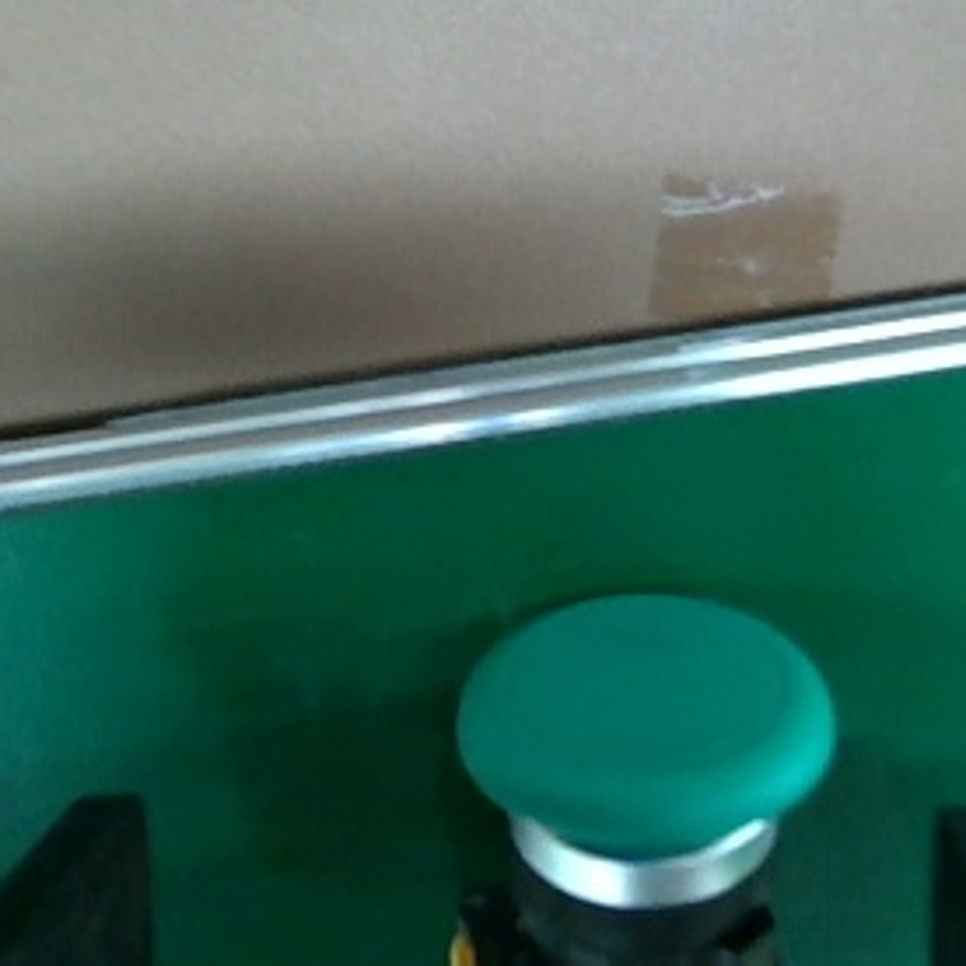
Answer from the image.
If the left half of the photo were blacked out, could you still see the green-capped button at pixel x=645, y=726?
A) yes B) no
A)

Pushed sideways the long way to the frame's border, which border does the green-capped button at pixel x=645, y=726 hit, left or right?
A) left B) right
A)

